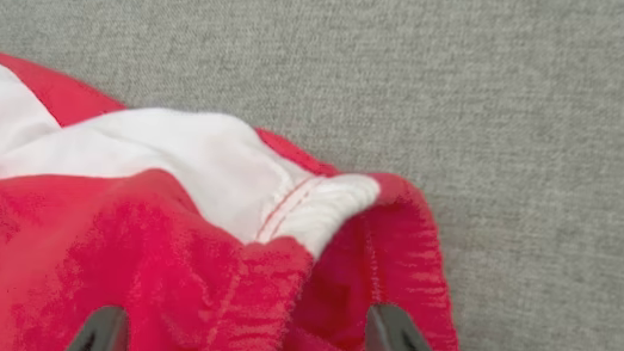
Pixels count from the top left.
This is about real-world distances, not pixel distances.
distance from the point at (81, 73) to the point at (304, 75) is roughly 3.2 inches
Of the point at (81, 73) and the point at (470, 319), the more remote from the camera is the point at (81, 73).
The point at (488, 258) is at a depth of 5.3 inches.
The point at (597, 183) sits 5.3 inches from the camera.
